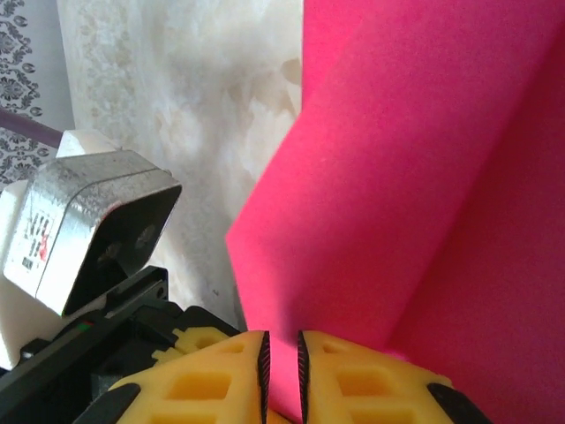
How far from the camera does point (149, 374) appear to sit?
67mm

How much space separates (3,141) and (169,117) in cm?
44.6

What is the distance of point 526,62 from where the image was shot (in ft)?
0.199

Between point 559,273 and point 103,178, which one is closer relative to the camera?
point 559,273

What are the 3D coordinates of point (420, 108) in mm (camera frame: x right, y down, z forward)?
(29, -22, 72)

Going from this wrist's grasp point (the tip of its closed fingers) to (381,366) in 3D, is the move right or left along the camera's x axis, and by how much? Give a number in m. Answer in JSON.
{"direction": "right", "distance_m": 0.019}

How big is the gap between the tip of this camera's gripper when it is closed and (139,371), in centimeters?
5.6

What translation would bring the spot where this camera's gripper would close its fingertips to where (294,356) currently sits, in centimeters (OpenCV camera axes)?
(0.3, 0.7, 1.1)

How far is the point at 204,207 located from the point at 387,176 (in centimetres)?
12.0

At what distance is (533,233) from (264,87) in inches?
3.66

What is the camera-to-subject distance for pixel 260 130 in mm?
129

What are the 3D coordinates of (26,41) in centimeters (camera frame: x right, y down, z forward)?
(-35.9, -24.4, 48.2)

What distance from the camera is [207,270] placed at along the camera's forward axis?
191 millimetres

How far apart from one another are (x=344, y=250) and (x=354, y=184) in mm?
17

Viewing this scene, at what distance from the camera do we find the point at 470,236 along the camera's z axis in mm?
74

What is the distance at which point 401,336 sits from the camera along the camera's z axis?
0.091 m

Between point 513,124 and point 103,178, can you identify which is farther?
point 103,178

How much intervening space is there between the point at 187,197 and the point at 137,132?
3.73 inches

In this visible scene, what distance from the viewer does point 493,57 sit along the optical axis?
0.064 metres

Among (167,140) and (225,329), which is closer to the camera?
(225,329)

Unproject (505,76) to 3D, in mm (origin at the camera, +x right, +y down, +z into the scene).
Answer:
(41, -26, 63)

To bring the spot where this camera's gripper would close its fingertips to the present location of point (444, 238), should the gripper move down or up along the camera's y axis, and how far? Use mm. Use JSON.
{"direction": "up", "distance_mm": 30}

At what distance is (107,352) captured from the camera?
0.124m

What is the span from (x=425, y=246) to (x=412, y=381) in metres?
0.030

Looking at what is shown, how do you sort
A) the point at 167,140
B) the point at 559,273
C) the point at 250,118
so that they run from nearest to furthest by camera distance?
the point at 559,273 < the point at 250,118 < the point at 167,140

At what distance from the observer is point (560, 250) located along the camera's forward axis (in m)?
0.062

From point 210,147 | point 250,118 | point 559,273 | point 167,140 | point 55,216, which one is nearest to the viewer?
point 559,273
